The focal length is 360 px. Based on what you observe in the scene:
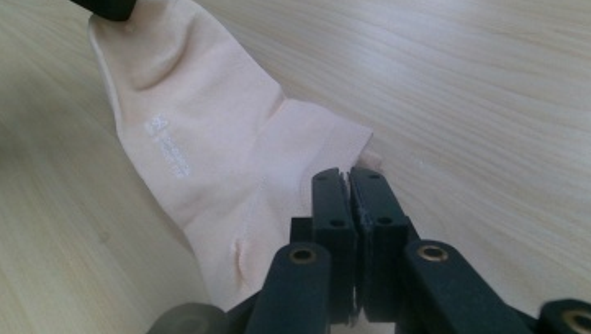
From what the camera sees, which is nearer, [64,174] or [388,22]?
[64,174]

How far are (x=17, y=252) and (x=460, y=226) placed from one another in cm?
21.4

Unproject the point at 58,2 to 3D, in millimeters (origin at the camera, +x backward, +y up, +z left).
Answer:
(-369, 164, 236)

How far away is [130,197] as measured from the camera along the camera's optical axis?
0.19m

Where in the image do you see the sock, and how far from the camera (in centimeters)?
(205, 136), 19.2 centimeters

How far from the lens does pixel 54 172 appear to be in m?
0.21

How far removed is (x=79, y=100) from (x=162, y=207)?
0.447 feet

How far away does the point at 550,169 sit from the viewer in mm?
159

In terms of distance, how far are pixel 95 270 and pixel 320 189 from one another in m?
0.13

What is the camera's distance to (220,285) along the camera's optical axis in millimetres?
143

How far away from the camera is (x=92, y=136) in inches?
9.04

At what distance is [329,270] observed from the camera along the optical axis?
6.6 centimetres

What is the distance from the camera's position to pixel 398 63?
0.23 metres

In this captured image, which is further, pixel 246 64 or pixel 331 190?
pixel 246 64

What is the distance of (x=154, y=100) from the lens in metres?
0.20

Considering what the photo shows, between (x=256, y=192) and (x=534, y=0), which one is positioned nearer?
(x=256, y=192)

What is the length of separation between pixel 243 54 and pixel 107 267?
134mm

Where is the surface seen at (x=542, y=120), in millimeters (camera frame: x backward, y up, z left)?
(-178, 24, -129)
